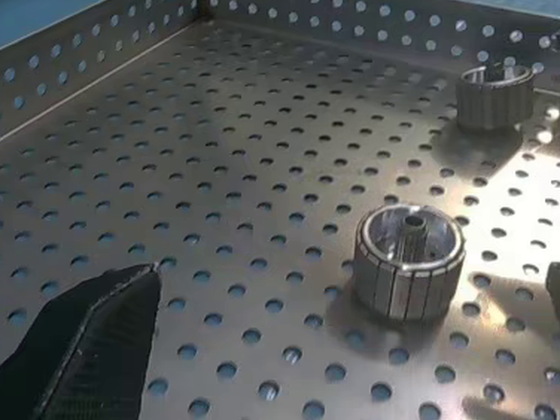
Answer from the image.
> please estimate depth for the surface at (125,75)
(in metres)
0.332
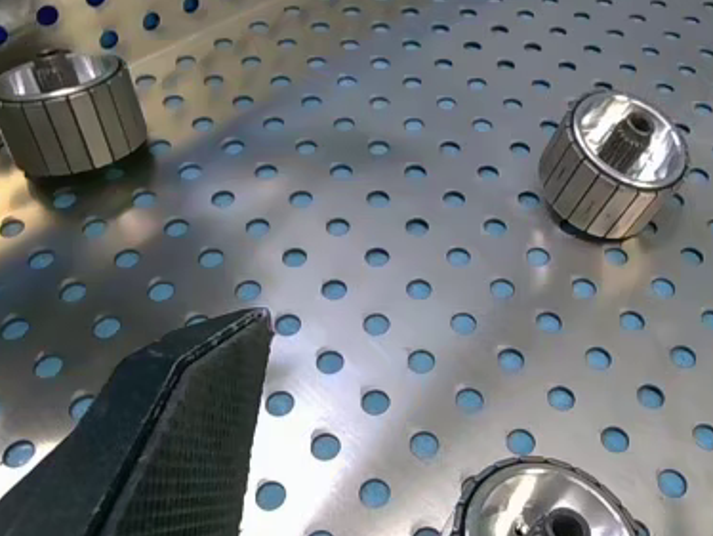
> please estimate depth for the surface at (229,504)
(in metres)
0.088
